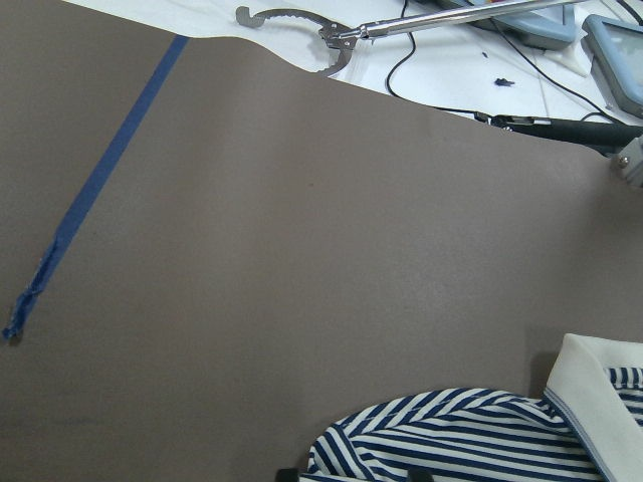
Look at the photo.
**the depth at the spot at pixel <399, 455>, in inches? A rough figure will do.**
9

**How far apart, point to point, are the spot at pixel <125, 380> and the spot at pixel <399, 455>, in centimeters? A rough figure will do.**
13

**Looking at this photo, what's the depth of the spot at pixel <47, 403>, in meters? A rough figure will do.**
0.20

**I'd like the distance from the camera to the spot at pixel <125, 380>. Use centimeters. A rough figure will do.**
21

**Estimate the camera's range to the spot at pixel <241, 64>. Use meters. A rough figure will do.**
0.35

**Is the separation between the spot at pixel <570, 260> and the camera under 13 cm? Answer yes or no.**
No

